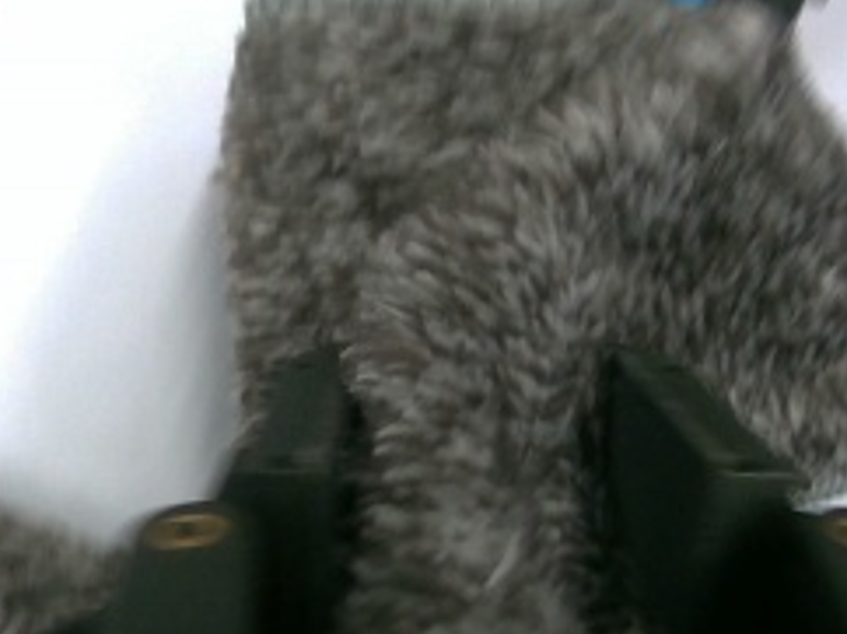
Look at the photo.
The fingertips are 3.5cm off the table.
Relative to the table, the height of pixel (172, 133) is 0.0cm.
